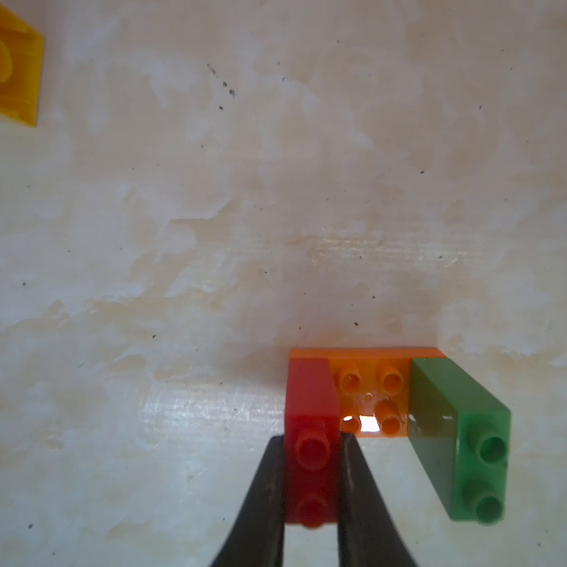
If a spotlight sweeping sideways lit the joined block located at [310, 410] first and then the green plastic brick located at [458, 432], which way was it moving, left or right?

right

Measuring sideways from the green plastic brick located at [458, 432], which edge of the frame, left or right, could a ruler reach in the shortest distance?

right

